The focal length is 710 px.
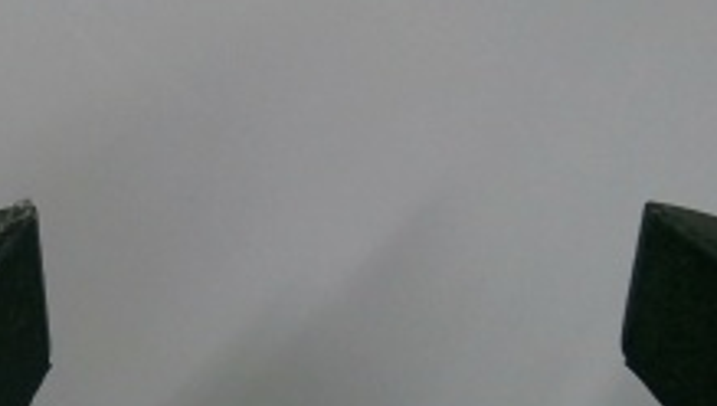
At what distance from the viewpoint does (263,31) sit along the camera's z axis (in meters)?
0.189

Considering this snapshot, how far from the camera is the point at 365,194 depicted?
0.165m

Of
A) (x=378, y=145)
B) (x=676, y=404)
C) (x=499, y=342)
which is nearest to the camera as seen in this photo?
(x=676, y=404)

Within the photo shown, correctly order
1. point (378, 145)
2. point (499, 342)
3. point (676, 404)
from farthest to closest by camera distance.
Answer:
point (378, 145) > point (499, 342) > point (676, 404)

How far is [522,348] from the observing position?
0.149 m

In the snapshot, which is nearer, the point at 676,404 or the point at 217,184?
the point at 676,404

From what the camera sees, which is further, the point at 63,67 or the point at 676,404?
the point at 63,67

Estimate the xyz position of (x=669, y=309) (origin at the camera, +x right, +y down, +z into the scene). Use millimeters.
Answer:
(39, 14, 97)

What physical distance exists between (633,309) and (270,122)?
0.319 ft

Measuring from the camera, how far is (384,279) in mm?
154

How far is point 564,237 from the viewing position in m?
0.162

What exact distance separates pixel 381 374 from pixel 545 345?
0.034 metres

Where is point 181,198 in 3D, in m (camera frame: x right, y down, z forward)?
(-0.041, -0.001, 0.161)

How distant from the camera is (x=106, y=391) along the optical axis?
5.44 inches

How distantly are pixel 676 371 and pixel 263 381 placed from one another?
76 mm

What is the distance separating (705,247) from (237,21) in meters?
0.135

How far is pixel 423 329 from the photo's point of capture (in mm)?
149

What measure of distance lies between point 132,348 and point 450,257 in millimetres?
70

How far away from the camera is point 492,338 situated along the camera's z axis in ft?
0.489

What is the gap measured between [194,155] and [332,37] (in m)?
0.050

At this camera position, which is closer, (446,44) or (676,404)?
(676,404)

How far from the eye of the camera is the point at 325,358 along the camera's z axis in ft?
0.475

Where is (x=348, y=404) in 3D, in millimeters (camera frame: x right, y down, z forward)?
(-2, 39, 140)
